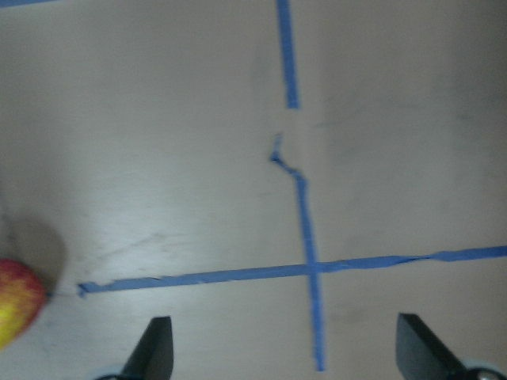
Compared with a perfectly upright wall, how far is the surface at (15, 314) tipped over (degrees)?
22

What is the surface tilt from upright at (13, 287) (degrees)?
6

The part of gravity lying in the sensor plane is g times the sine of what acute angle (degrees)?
13

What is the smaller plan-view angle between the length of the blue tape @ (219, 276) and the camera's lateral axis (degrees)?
7

